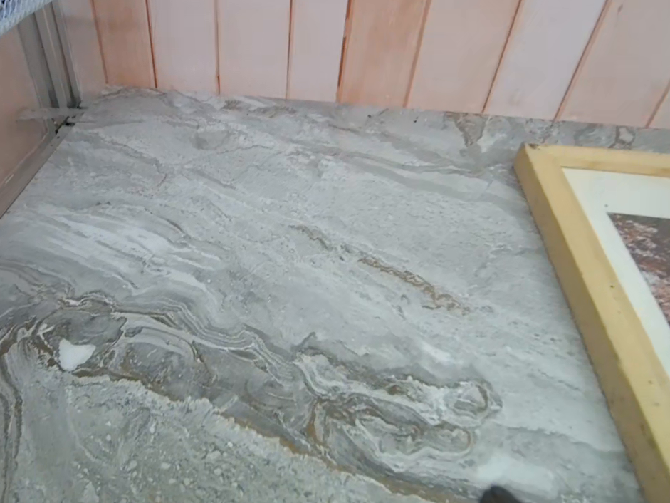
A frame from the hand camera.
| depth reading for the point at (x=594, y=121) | 19.8 inches |
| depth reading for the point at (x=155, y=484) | 8.2 inches |
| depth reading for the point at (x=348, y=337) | 11.1 inches |
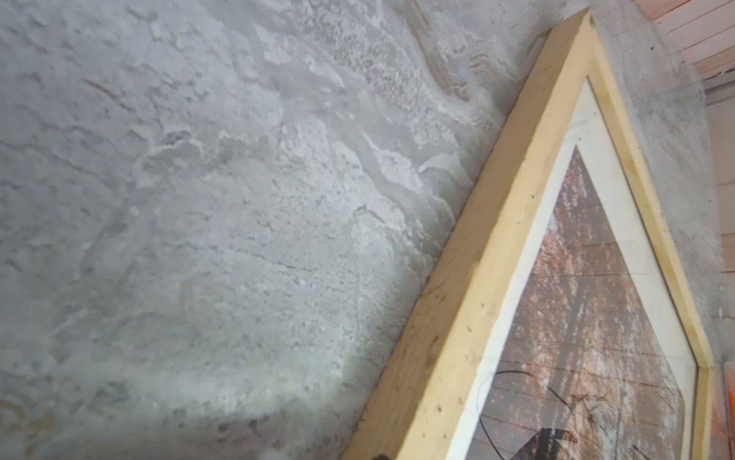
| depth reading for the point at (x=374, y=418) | 4.4 inches |
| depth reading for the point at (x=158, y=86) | 3.5 inches |
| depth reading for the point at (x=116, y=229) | 3.1 inches |
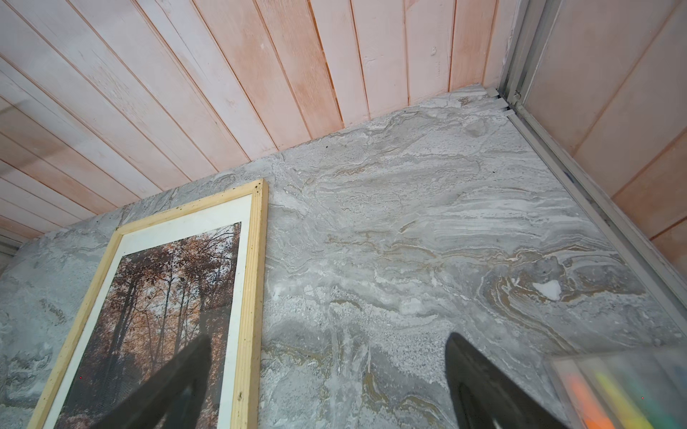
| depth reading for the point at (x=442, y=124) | 14.9 inches |
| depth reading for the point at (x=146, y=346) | 13.2 inches |
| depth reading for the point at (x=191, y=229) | 16.7 inches |
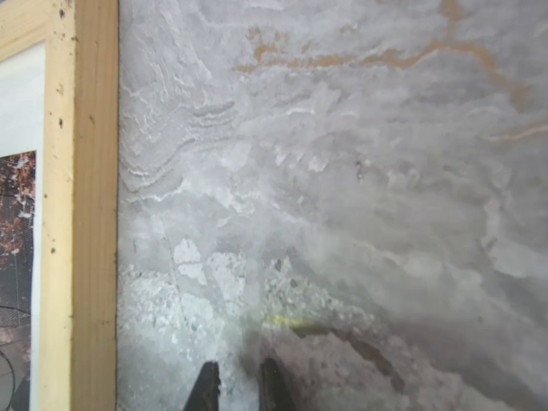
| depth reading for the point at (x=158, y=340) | 4.6 inches |
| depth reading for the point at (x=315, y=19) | 3.8 inches |
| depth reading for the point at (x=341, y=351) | 3.6 inches |
